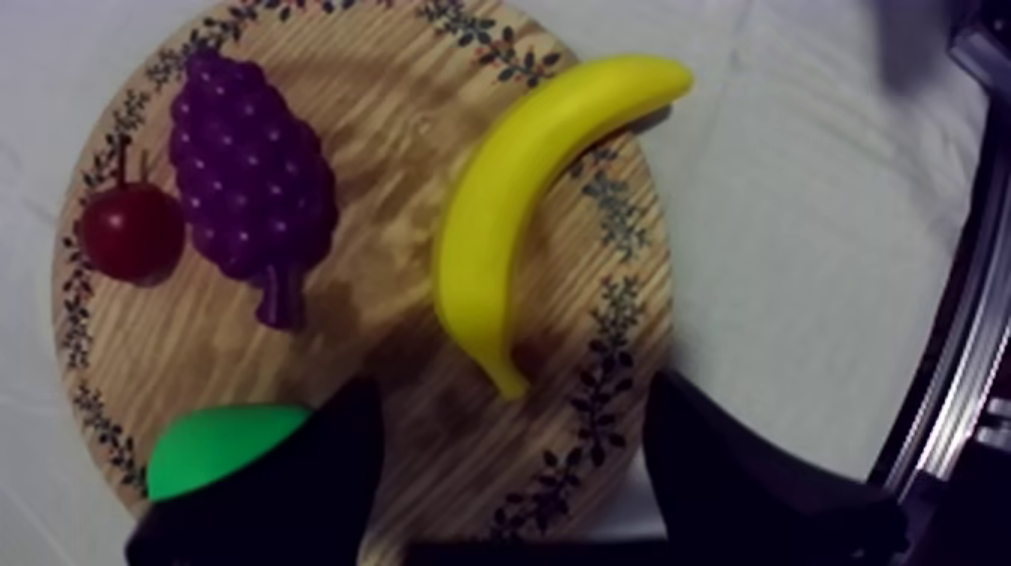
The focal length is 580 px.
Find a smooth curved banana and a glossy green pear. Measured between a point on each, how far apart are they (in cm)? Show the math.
Smooth curved banana: pixel (512, 211), depth ~ 22.6 cm
Glossy green pear: pixel (220, 449), depth ~ 21.2 cm
Gap in the image plane ~ 15.3 cm
Depth gap = 22.6 - 21.2 = 1.4 cm
Total distance = sqrt(gap in the image plane**2 + depth gap**2) = sqrt(15.3**2 + 1.4**2) = 15.4 cm
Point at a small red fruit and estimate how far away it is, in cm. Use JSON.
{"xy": [128, 234], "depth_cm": 23.2}
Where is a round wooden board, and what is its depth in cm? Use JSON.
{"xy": [376, 324], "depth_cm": 26.2}
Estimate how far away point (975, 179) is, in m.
0.25
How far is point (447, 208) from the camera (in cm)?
23.5
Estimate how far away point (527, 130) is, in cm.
22.2
